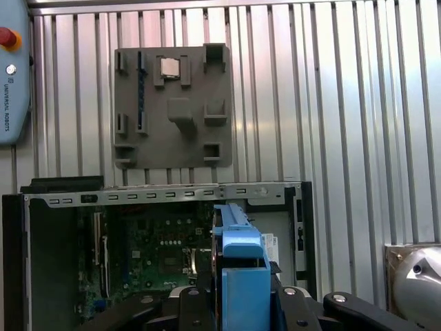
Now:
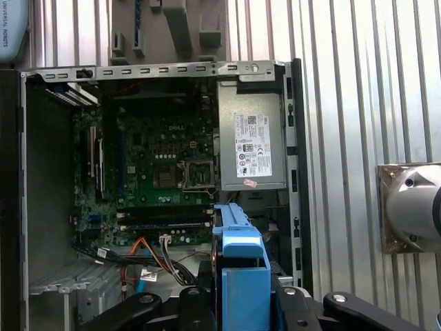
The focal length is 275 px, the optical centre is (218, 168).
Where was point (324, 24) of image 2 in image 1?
[332, 100]
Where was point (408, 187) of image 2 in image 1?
[415, 273]
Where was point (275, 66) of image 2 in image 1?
[285, 189]
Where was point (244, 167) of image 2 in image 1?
hidden
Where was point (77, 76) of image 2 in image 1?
[81, 201]
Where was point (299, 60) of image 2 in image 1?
[309, 183]
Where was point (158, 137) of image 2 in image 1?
[163, 223]
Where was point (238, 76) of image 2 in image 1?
[247, 199]
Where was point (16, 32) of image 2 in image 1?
[18, 116]
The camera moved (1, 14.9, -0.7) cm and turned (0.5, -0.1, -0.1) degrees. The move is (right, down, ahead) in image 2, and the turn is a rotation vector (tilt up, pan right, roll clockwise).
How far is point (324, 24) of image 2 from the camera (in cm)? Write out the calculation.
Same point in image 1: (332, 100)
Lens distortion: small
With the camera's turn undone = (332, 100) rotated by (-0.5, 0.1, 0.1) degrees = (332, 103)
Disparity in y = 103 - 24 = 79 px
Pixels from centre = 103 - 168 = -65 px
Depth = (focal length × move down - pixels from centre × move ahead) / disparity = (275 × 14.9 - (-65) × (-0.7)) / 79 = (4097.5 - 45.5) / 79 = 4052 / 79 = 51.3 cm
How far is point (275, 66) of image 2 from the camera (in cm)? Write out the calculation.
Same point in image 1: (285, 189)
Lens distortion: small
With the camera's turn undone = (285, 189) rotated by (-0.5, 0.1, 0.1) degrees = (286, 192)
Disparity in y = 192 - 66 = 126 px
Pixels from centre = 192 - 168 = 24 px
Depth = (focal length × move down - pixels from centre × move ahead) / disparity = (275 × 14.9 - 24 × (-0.7)) / 126 = (4097.5 - (-16.8)) / 126 = 4114.3 / 126 = 32.7 cm
